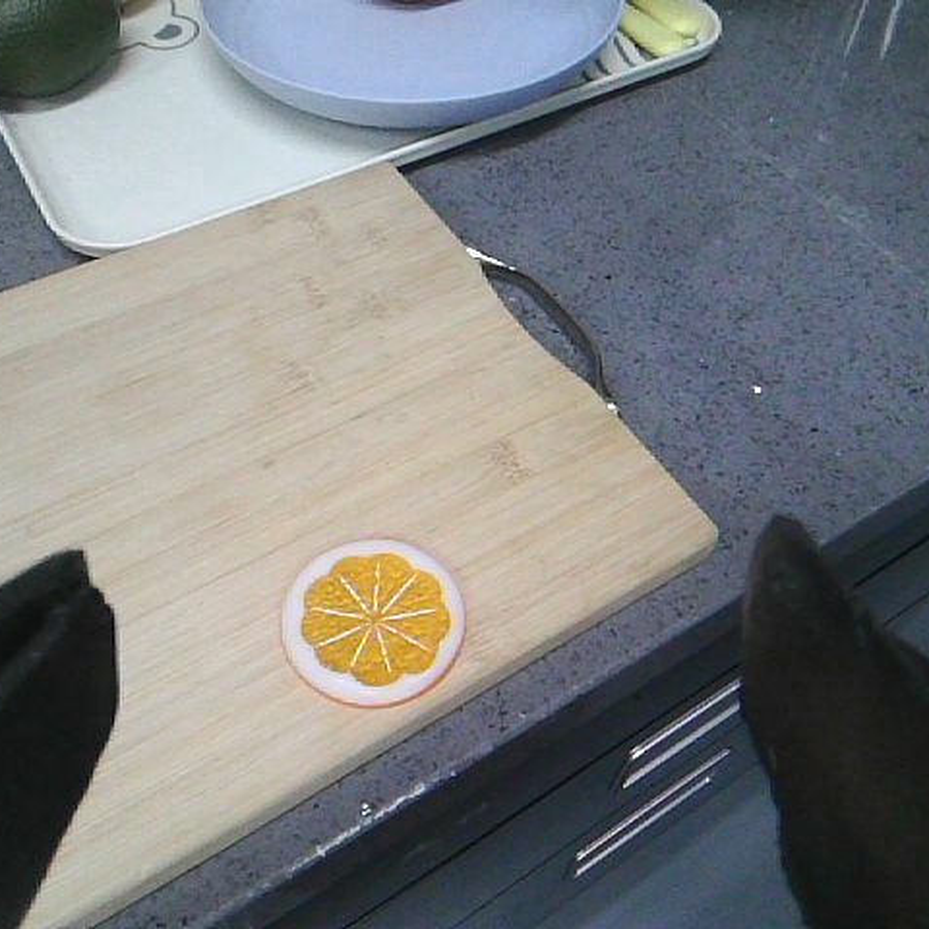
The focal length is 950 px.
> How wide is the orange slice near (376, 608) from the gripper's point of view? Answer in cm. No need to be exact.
6 cm wide.
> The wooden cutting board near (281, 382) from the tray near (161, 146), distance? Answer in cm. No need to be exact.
Roughly 18 cm in a straight line.
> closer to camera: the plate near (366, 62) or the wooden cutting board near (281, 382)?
The wooden cutting board is in front.
